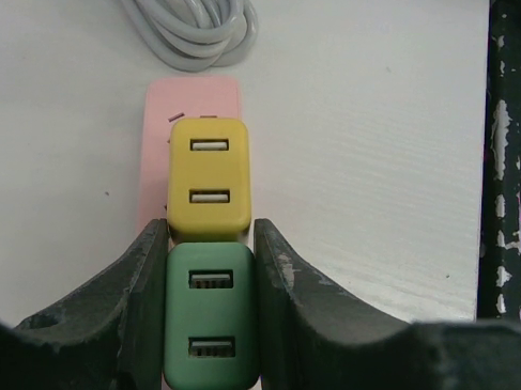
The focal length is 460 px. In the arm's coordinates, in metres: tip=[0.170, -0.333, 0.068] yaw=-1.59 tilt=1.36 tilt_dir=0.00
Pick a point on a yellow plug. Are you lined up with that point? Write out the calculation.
Yellow plug: at (210, 217)
Where the gripper would land if lowered straight down: (213, 229)
Error right in the picture ≈ 0.000 m
Error up in the picture ≈ -0.001 m
Picture right, in the arm's axes = (cos(yaw), sin(yaw)) = (cos(-1.59), sin(-1.59)) = (-0.019, -1.000)
Picture up, in the arm's axes = (-sin(yaw), cos(yaw)) = (1.000, -0.019)
Move = error right × picture right + error up × picture up = 0.000 × (-0.019, -1.000) + (-0.001) × (1.000, -0.019) = (-0.001, 0.000) m
New position = tip + move = (0.170, -0.333) + (-0.001, 0.000) = (0.169, -0.333) m
Length of the move = √((-0.001)² + 0.000²) = 0.001 m
Lined up (within 0.02 m)? 0.001 < 0.02, so yes
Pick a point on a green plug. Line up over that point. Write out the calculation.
Green plug: at (210, 298)
Where the gripper would land if lowered straight down: (213, 229)
Error right in the picture ≈ 0.000 m
Error up in the picture ≈ -0.025 m
Picture right, in the arm's axes = (cos(yaw), sin(yaw)) = (cos(-1.59), sin(-1.59)) = (-0.019, -1.000)
Picture up, in the arm's axes = (-sin(yaw), cos(yaw)) = (1.000, -0.019)
Move = error right × picture right + error up × picture up = 0.000 × (-0.019, -1.000) + (-0.025) × (1.000, -0.019) = (-0.025, 0.000) m
New position = tip + move = (0.170, -0.333) + (-0.025, 0.000) = (0.145, -0.333) m
Length of the move = √((-0.025)² + 0.000²) = 0.025 m
Lined up to begin with (within 0.02 m)? 0.025 ≥ 0.02, so no
